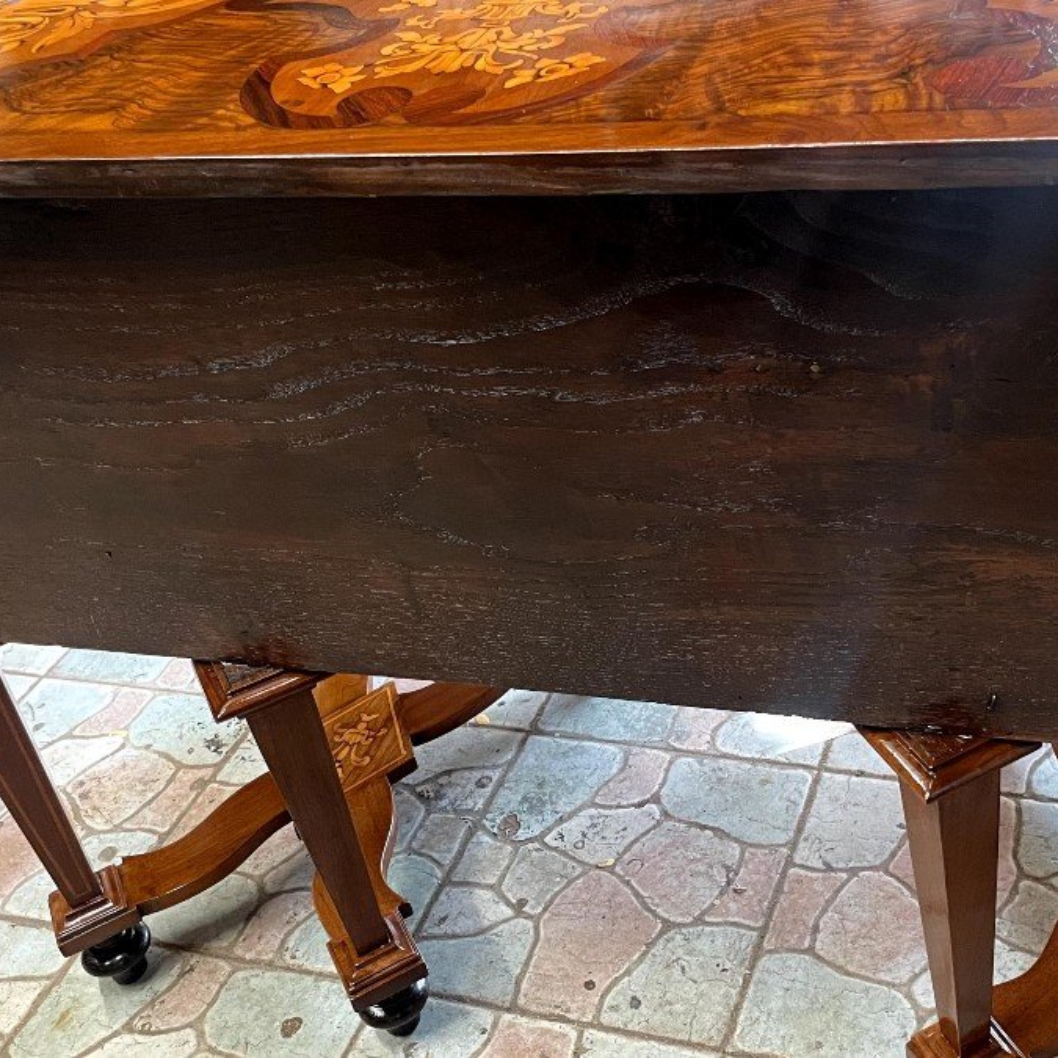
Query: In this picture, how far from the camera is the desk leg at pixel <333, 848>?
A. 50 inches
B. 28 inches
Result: A.
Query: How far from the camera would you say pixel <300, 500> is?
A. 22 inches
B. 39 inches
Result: B.
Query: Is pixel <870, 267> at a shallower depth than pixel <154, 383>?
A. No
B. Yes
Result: B.
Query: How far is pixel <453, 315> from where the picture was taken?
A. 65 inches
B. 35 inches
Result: B.
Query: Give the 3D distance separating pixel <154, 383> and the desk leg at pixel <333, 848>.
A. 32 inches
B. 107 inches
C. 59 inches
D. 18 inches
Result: D.
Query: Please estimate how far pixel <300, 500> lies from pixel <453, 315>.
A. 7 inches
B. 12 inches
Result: A.
